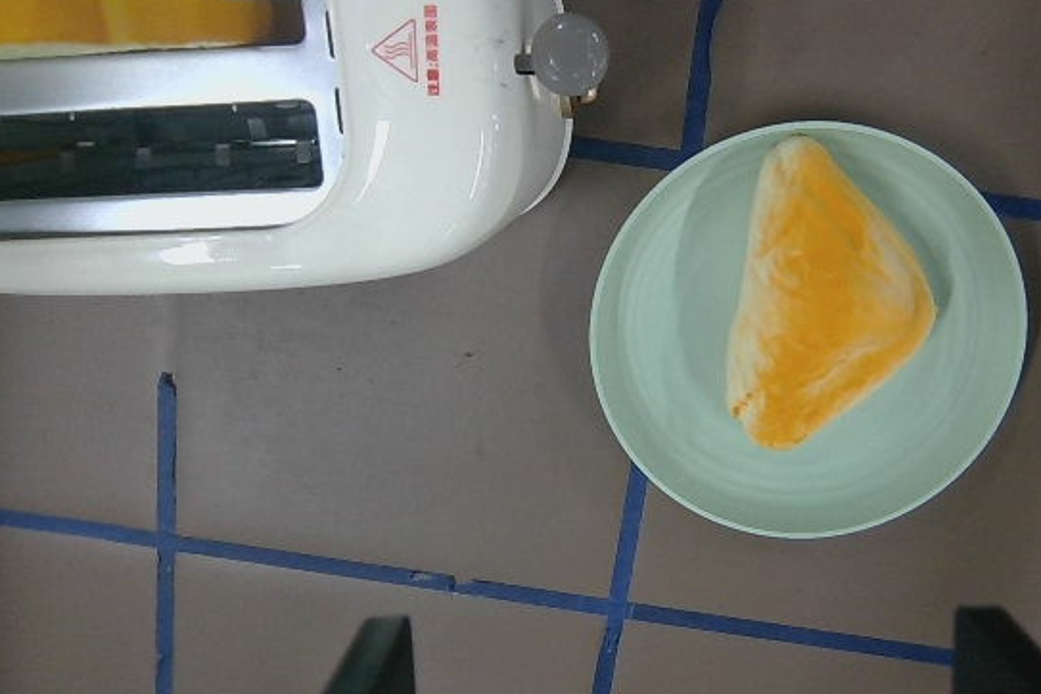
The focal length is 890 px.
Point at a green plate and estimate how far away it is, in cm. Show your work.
Pixel: (890, 453)
Edge pixels: (591, 329), (1024, 329)
Size in pixels = 1024 - 591 = 433 px
Actual size ≈ 20.1 cm
Depth = focal length × actual size / size in pixels = 890 × 20.1 / 433 = 41.3 cm
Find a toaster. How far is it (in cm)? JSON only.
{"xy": [363, 144], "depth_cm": 26.3}
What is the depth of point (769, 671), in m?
0.48
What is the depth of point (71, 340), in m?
0.45
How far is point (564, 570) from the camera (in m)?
0.47
